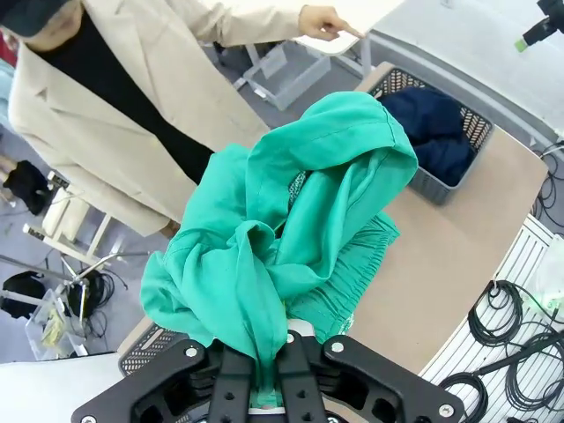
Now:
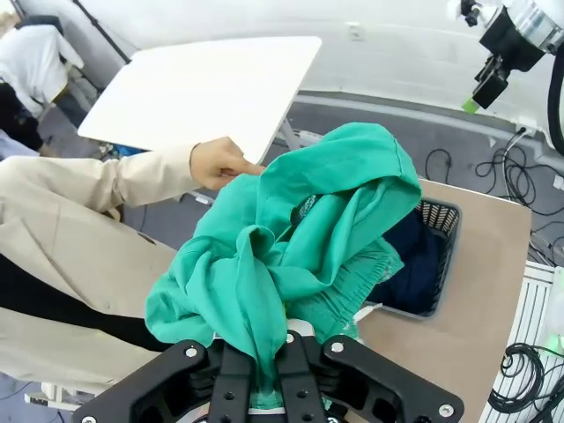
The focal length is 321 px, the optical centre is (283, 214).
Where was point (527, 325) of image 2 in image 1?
[520, 269]
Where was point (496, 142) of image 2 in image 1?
[536, 143]
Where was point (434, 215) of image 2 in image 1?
[473, 127]
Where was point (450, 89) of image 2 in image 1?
[512, 81]
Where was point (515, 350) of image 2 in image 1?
[504, 286]
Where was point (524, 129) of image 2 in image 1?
[563, 142]
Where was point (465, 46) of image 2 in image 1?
[536, 48]
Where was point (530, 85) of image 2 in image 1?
out of view
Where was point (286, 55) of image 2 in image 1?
out of view
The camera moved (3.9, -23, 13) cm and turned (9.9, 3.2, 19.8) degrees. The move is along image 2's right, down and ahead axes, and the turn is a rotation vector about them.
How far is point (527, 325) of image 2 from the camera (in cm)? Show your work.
Match in image 1: (520, 269)
Lens distortion: too large to triangulate
Depth ≈ 60.8 cm
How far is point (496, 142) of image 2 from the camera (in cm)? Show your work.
Match in image 1: (536, 143)
Lens distortion: too large to triangulate
Depth ≈ 152.7 cm
